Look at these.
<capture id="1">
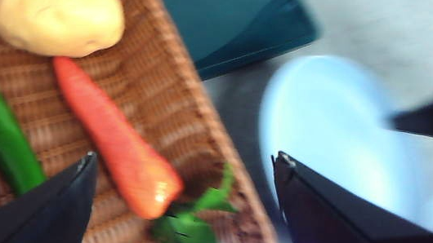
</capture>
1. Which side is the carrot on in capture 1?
left
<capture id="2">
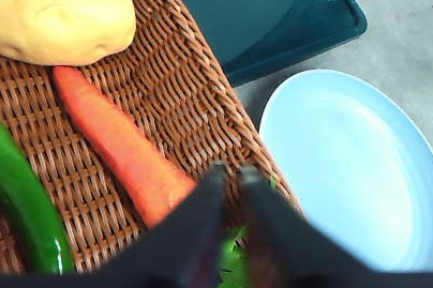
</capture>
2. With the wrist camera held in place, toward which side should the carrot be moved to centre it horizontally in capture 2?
right
